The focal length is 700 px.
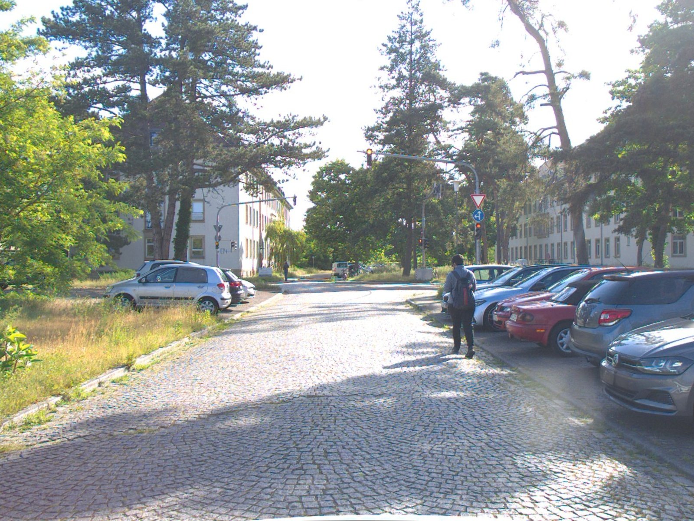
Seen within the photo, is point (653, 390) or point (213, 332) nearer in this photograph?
point (653, 390)

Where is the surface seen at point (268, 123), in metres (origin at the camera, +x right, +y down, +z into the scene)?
(-5.11, -8.45, 45.36)

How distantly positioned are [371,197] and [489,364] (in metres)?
53.9

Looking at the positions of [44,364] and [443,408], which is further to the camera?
[44,364]

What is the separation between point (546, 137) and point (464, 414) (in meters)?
36.7

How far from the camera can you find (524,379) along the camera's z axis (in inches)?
389

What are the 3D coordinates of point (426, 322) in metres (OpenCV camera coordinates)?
(2.23, 1.64, 19.54)

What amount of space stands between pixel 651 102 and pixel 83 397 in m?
21.1

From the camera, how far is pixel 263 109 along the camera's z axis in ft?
146

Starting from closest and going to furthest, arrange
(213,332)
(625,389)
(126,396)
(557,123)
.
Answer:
1. (625,389)
2. (126,396)
3. (213,332)
4. (557,123)

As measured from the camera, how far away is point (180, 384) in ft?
30.6

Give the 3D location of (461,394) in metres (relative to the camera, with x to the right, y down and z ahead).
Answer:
(1.37, 1.53, 8.39)

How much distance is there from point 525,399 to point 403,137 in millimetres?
55077

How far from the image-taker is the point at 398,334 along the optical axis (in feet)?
49.6

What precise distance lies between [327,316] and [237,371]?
10.6 metres

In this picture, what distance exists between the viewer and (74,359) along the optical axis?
10.4 metres

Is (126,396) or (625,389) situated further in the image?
(126,396)

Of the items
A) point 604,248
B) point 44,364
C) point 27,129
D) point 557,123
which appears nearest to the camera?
point 44,364

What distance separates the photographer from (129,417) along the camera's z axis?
7.38 m

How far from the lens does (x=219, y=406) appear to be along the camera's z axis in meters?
7.73

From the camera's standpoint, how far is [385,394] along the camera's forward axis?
842 centimetres

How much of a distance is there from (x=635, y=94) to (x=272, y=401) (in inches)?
822

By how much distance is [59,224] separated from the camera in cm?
2062
